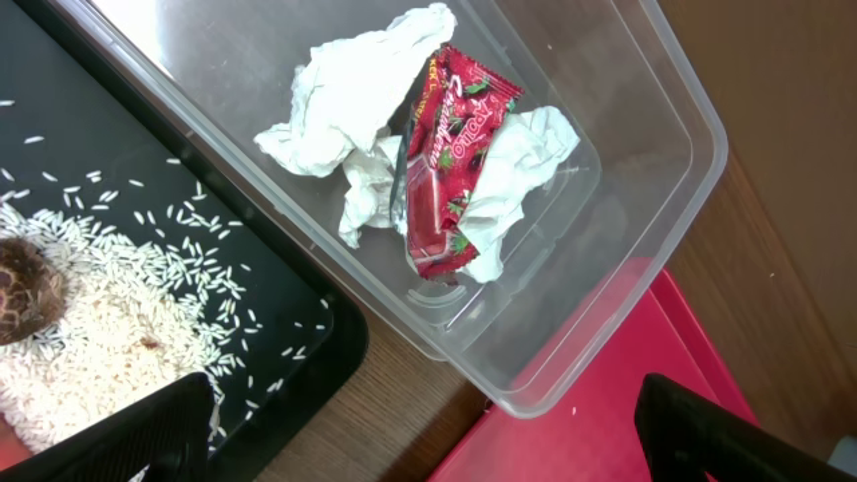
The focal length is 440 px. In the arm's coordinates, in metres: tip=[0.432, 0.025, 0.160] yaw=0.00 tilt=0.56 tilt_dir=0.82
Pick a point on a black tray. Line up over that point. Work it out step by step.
Black tray: pixel (75, 111)
Spot straight below the gripper: (311, 285)
Offset right in the image: about -0.108 m
Offset up in the image: about 0.088 m
Image right, in the arm's axes = (cos(yaw), sin(yaw)) = (cos(0.00), sin(0.00)) = (1.000, 0.000)
Image up, in the arm's axes = (-sin(yaw), cos(yaw)) = (0.000, 1.000)
Move = offset right * image right + offset up * image up = -0.108 * (1.000, 0.000) + 0.088 * (0.000, 1.000) = (-0.108, 0.088) m
Goal = tip + move = (0.432, 0.025) + (-0.108, 0.088) = (0.324, 0.113) m
Length of the move = sqrt((-0.108)^2 + 0.088^2) = 0.139 m
Lined up already (within 0.02 m)? 0.139 >= 0.02, so no
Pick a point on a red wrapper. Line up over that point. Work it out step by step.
Red wrapper: pixel (469, 98)
Spot straight below the gripper: (311, 285)
Offset right in the image: about 0.081 m
Offset up in the image: about 0.106 m
Image right, in the arm's axes = (cos(yaw), sin(yaw)) = (cos(0.00), sin(0.00)) = (1.000, 0.000)
Image up, in the arm's axes = (-sin(yaw), cos(yaw)) = (0.000, 1.000)
Move = offset right * image right + offset up * image up = 0.081 * (1.000, 0.000) + 0.106 * (0.000, 1.000) = (0.081, 0.106) m
Goal = tip + move = (0.432, 0.025) + (0.081, 0.106) = (0.513, 0.131) m
Length of the move = sqrt(0.081^2 + 0.106^2) = 0.133 m
Lined up already (within 0.02 m)? 0.133 >= 0.02, so no
